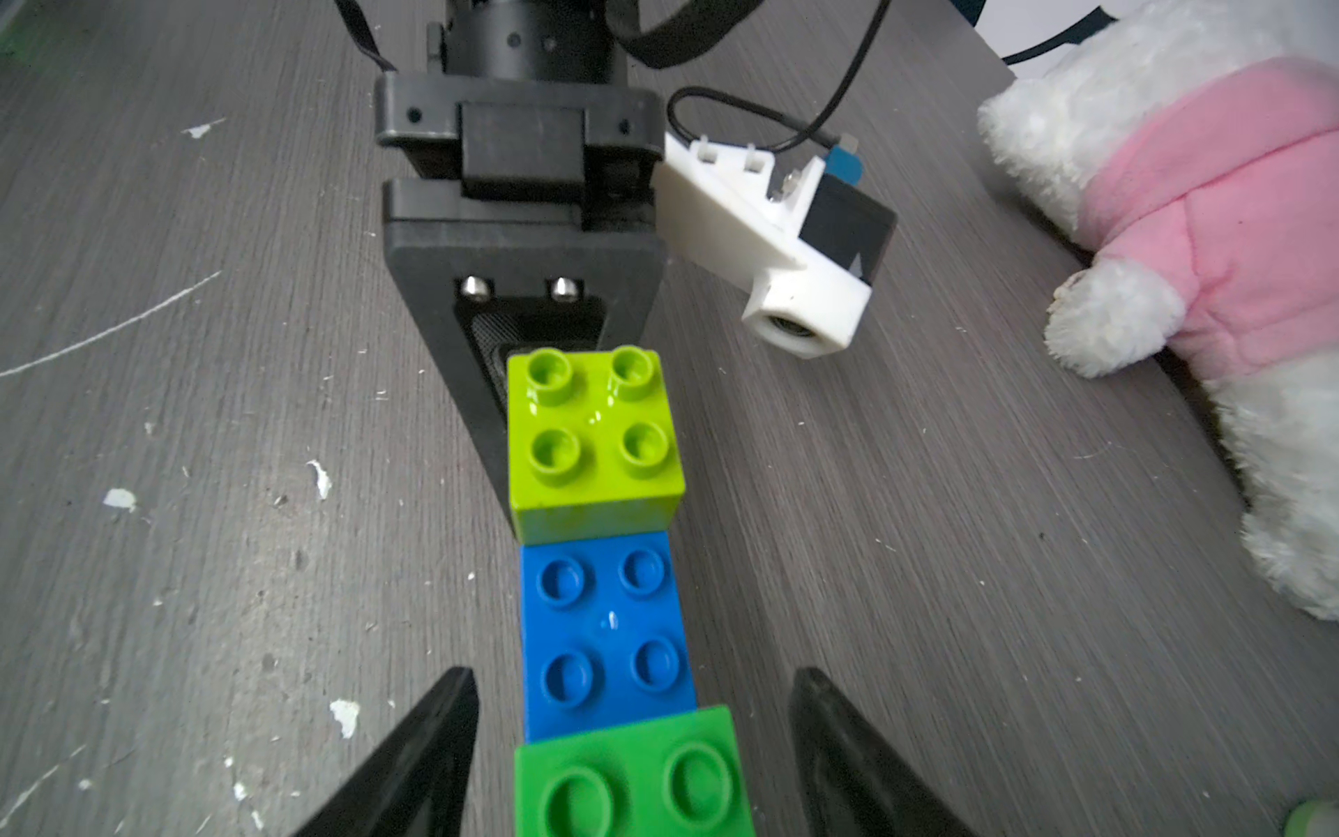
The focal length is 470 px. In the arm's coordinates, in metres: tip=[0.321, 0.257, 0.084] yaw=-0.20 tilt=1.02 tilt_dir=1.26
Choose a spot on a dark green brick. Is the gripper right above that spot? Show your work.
Dark green brick: pixel (630, 782)
Where the gripper would land: (650, 689)
Gap right in the image ≈ -0.008 m
Gap up in the image ≈ -0.013 m
Image right, in the arm's axes = (cos(yaw), sin(yaw)) = (cos(-0.20), sin(-0.20)) = (0.980, -0.199)
Image up, in the arm's axes = (-sin(yaw), cos(yaw)) = (0.199, 0.980)
Move = gap right × image right + gap up × image up = -0.008 × (0.980, -0.199) + (-0.013) × (0.199, 0.980) = (-0.010, -0.011) m
Goal = tip + move = (0.321, 0.257) + (-0.010, -0.011) = (0.311, 0.246) m
Distance to move = √((-0.010)² + (-0.011)²) = 0.015 m
Lined up (within 0.02 m)? 0.015 < 0.02, so yes
